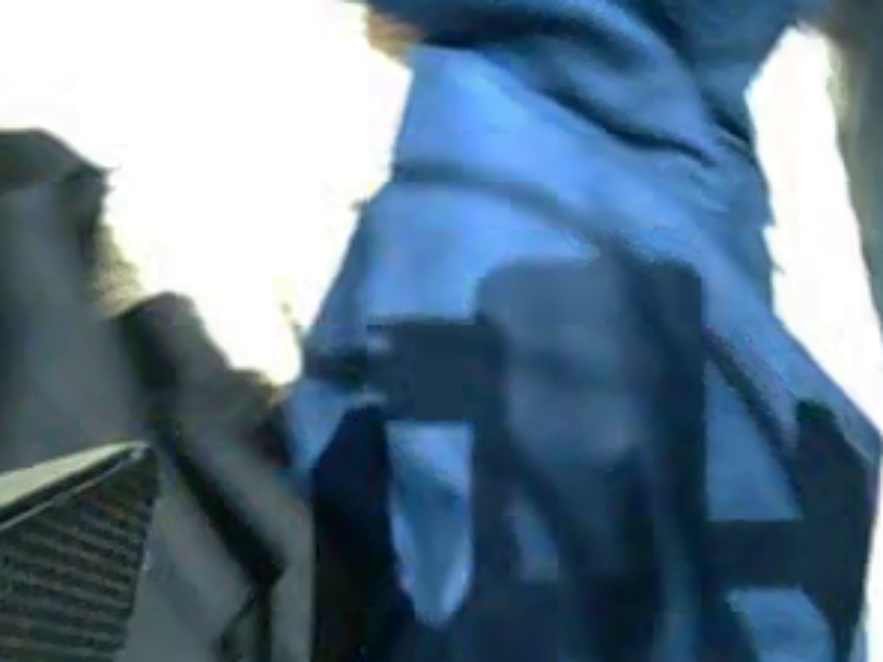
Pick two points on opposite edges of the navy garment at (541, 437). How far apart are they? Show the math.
Real size ≈ 12.1 cm
Edges: (295, 446), (870, 426)
Apparent size = √((870 - 295)² + (446 - 426)²) = 575 px
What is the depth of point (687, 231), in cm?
24.1
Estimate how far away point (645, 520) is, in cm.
22.7
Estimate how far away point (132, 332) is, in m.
0.250
